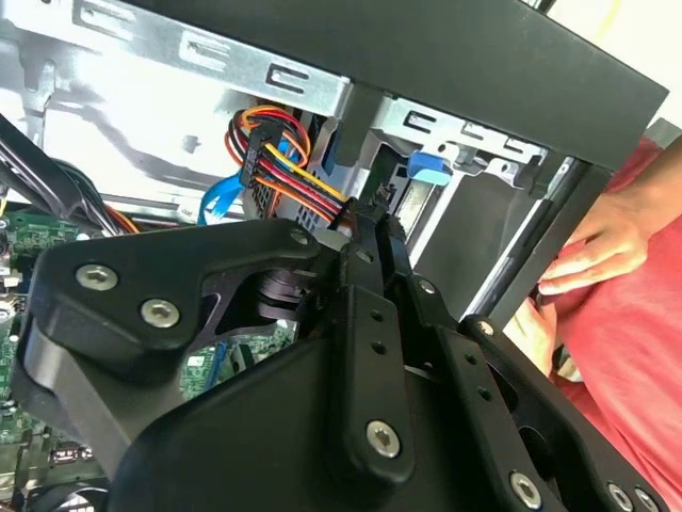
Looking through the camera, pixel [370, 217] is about 153mm away.
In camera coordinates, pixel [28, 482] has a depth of 340mm.
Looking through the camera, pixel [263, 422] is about 67mm away.
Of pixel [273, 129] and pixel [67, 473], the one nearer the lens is pixel [273, 129].
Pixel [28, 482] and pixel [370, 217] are 380mm apart.
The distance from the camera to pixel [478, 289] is 209mm.
